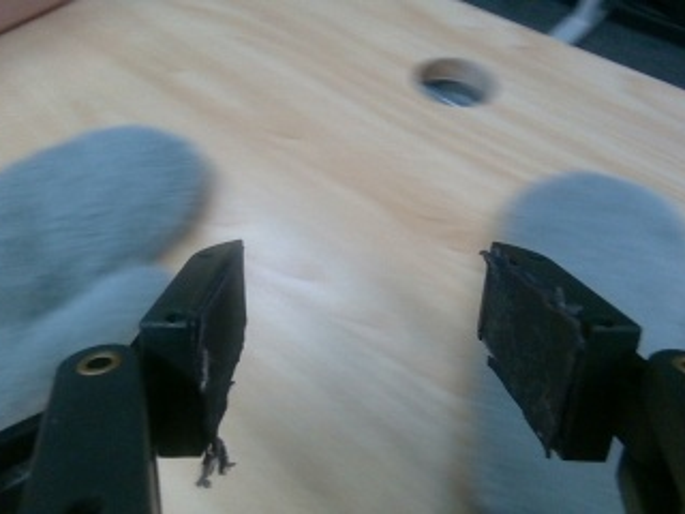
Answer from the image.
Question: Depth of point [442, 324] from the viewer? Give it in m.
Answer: 0.203

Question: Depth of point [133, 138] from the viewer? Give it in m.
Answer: 0.216

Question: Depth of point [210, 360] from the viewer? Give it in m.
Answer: 0.078

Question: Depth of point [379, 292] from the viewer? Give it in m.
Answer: 0.211

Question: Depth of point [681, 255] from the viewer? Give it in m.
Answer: 0.195

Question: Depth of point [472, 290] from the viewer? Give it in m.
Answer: 0.214

